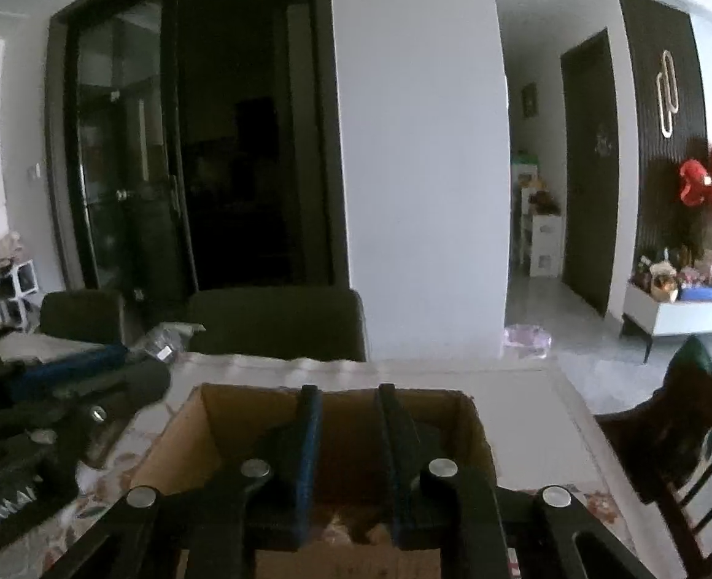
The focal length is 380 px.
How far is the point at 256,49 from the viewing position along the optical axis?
4.391ft

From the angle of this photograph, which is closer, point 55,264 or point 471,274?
point 471,274

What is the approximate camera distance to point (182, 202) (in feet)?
4.982

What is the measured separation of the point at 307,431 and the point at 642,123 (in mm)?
2593

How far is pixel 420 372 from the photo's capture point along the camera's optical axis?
0.600m

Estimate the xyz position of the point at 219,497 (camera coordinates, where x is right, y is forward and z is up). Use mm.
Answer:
(-28, 66, -43)

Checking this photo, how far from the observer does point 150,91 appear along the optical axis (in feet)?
4.493

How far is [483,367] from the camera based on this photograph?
0.596 metres

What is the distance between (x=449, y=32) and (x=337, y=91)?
461mm

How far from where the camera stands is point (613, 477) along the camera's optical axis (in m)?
0.321

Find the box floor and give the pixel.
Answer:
(350, 524)

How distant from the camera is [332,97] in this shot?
1.202 meters

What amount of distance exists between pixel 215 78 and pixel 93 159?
0.778 m

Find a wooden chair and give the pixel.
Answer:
(709, 460)

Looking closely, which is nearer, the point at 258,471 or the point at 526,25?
the point at 258,471

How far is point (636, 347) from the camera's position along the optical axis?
6.276 ft

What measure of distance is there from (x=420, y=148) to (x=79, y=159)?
1676 mm

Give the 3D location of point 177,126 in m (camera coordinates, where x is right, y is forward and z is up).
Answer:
(-0.771, 1.408, 0.711)
